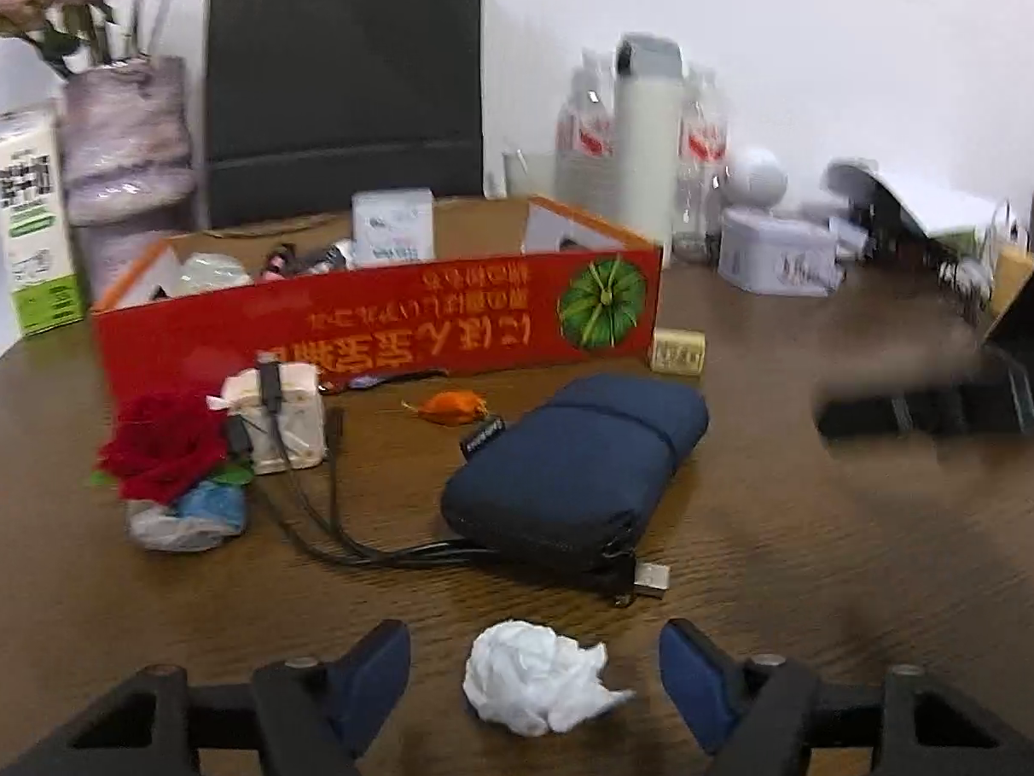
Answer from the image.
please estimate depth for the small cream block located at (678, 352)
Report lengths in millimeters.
368

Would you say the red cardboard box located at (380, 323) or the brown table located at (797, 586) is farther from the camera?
red cardboard box

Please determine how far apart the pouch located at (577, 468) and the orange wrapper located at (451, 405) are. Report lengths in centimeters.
11.4

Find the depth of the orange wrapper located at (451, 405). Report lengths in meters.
0.309

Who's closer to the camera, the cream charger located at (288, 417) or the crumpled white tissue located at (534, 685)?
crumpled white tissue

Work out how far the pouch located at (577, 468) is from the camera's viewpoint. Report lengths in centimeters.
21.5

